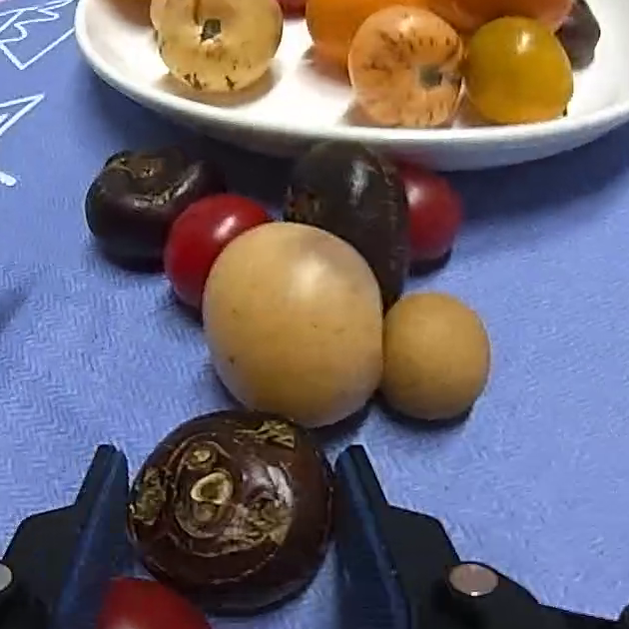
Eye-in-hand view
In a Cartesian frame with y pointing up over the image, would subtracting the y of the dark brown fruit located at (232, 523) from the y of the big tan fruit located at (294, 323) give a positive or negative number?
Positive.
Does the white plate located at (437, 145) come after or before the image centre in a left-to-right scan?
After.
